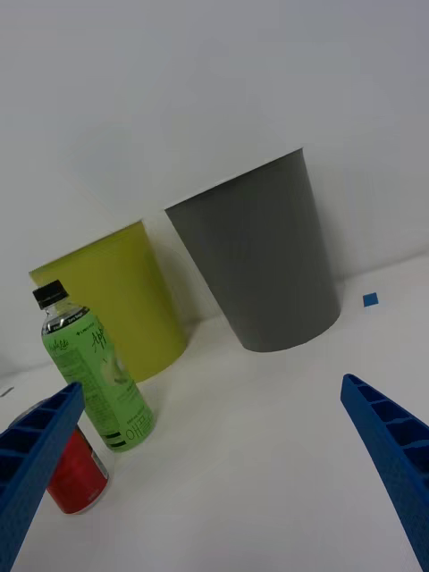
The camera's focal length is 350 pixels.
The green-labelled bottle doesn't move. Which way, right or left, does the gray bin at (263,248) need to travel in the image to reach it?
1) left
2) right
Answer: 1) left
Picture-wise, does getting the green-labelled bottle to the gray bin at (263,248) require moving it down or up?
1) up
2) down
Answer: 1) up
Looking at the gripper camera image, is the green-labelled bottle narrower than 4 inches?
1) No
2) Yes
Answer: 2) Yes
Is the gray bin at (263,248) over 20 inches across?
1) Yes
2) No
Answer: 2) No
